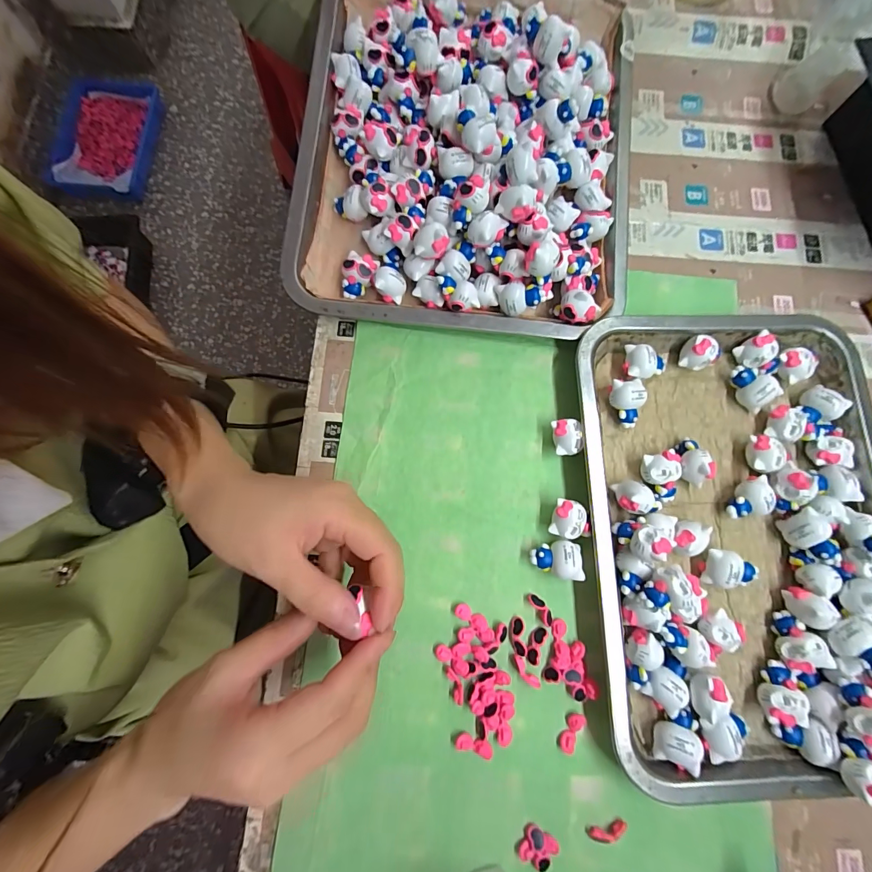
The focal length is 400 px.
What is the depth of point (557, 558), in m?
0.258
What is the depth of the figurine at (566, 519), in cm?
27.5
